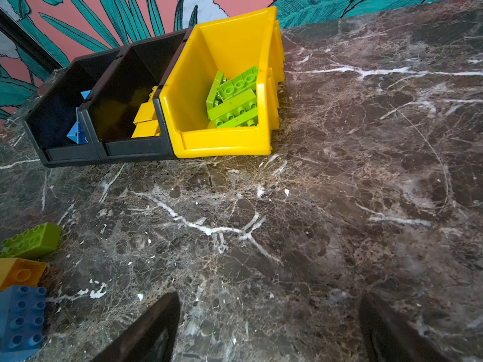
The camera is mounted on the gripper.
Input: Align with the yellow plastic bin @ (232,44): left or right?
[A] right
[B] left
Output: B
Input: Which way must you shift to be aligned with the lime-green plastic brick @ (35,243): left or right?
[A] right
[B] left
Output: B
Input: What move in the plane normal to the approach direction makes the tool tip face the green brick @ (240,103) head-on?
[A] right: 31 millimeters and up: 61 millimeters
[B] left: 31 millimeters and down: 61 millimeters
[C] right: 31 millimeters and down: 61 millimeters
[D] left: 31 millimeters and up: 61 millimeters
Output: D
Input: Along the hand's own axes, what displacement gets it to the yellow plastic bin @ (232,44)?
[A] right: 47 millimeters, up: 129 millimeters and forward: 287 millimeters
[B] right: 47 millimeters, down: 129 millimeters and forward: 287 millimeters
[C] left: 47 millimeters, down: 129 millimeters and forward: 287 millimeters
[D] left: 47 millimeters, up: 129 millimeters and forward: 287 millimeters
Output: D
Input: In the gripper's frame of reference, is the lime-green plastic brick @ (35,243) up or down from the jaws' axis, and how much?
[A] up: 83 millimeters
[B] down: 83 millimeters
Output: B
